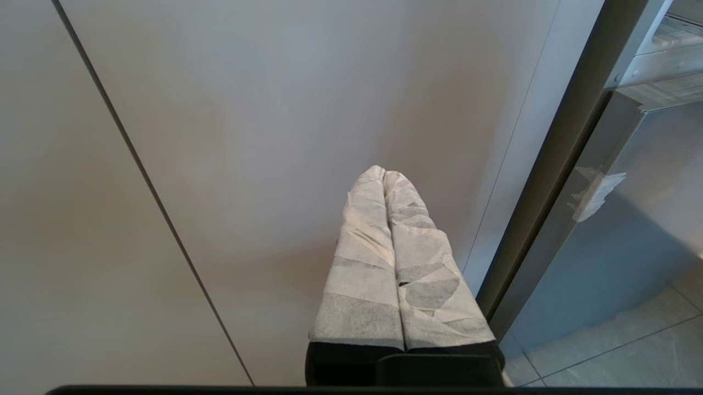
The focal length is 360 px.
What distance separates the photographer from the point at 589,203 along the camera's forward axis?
52.9cm

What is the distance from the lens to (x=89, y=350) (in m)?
0.52

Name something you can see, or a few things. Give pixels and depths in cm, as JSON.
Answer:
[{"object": "beige cabinet", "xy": [219, 137], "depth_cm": 36.2}]

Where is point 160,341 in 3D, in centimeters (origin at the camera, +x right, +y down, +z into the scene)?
(-29.7, 22.0, 55.8)

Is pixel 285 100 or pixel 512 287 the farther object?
pixel 512 287

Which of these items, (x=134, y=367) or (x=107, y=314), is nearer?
(x=107, y=314)

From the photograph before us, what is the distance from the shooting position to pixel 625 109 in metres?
0.45

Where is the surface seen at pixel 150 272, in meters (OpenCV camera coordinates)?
(-0.255, 0.091, 0.454)

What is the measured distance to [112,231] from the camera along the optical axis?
394mm

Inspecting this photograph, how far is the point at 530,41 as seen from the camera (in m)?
0.41

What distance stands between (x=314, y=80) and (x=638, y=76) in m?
0.44

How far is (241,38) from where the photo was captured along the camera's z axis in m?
0.31

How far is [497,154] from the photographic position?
52.0 centimetres

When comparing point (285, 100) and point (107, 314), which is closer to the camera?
point (285, 100)

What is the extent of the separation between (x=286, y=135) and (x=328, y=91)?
6.4 cm

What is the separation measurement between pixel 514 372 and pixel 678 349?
1.565ft

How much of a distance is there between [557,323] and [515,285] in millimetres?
274

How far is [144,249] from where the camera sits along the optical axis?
0.43 metres
